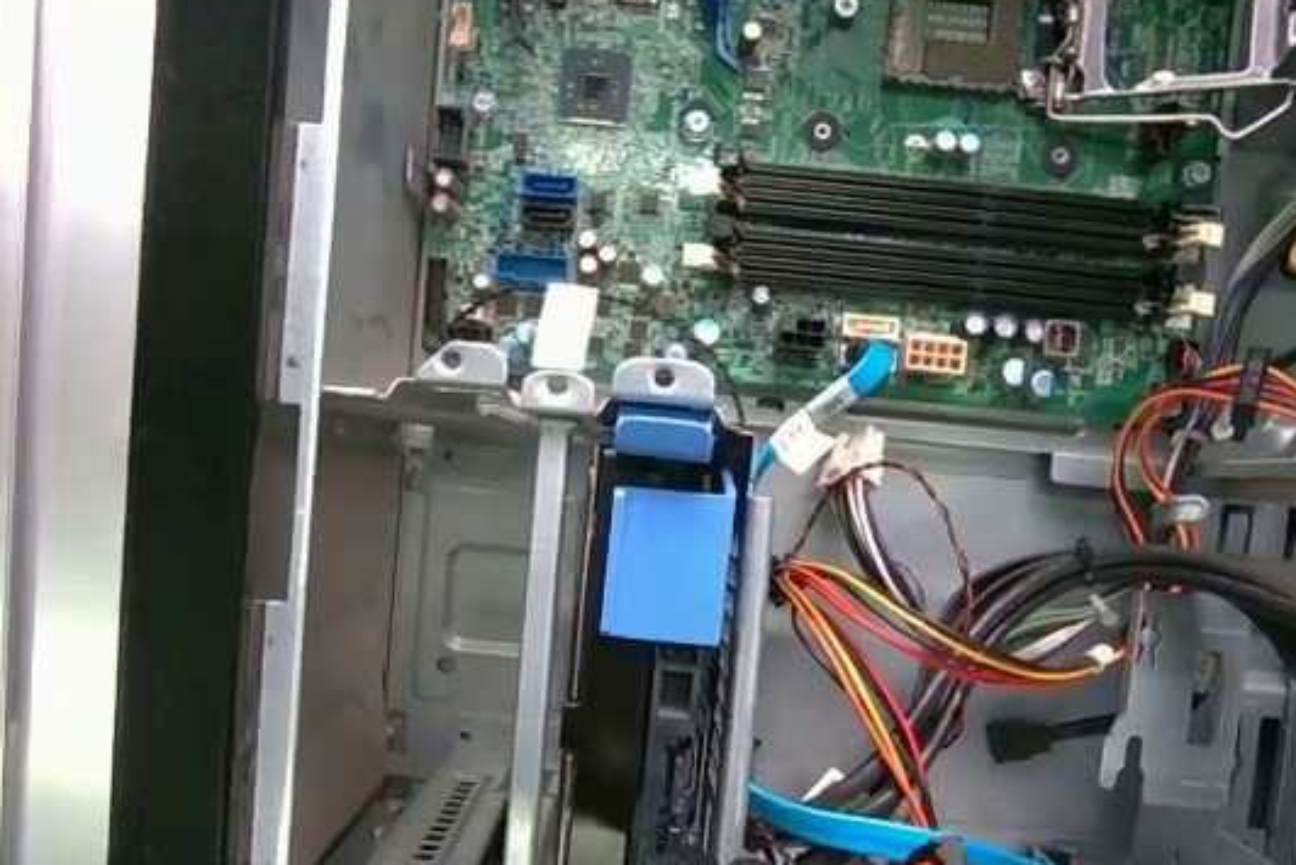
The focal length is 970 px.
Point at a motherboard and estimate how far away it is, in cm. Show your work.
Pixel: (783, 137)
Edge pixels: (431, 146), (1215, 182)
Size in pixels = sqrt((1215 - 431)^2 + (182 - 146)^2) = 785 px
Physical size ≈ 24.5 cm
Distance = focal length * physical size / size in pixels = 970 * 24.5 / 785 = 30.3 cm
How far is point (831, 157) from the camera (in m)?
0.300
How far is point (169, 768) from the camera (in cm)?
15.2
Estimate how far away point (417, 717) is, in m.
0.322
